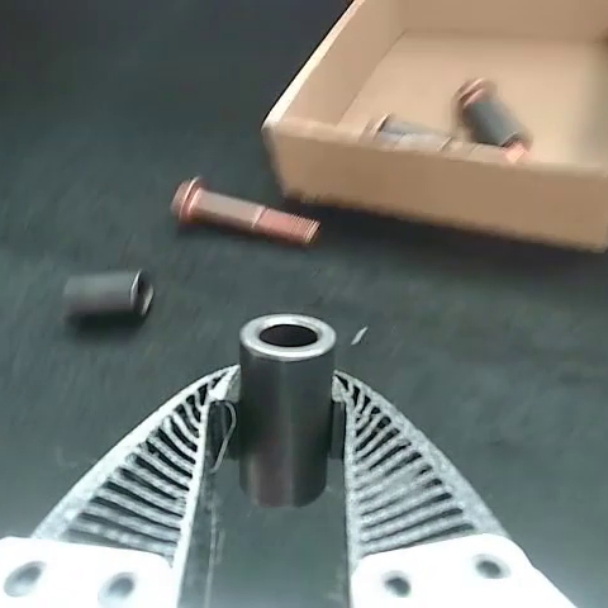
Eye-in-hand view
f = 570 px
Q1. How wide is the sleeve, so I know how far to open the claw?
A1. 2.0 centimeters.

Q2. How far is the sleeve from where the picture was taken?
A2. 11.5 centimeters.

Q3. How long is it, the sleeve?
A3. 4.2 centimeters.

